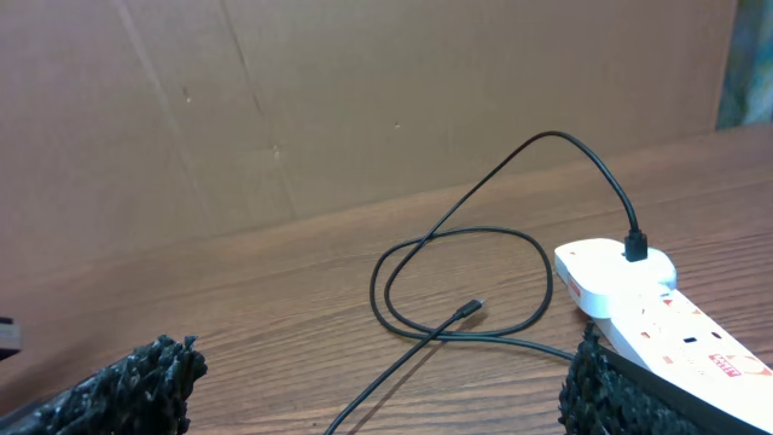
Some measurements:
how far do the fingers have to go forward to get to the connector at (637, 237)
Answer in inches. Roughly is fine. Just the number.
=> 7
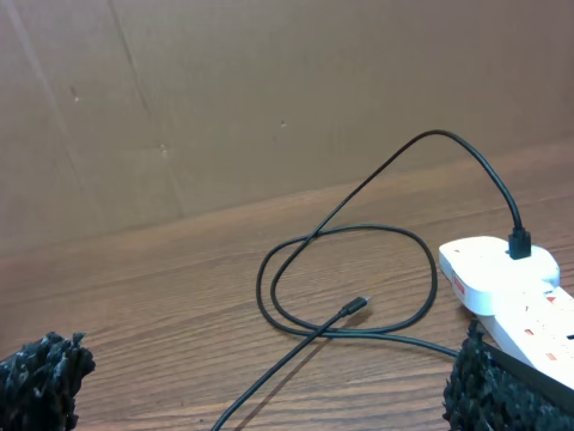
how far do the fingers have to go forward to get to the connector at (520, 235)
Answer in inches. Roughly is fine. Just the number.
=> 7
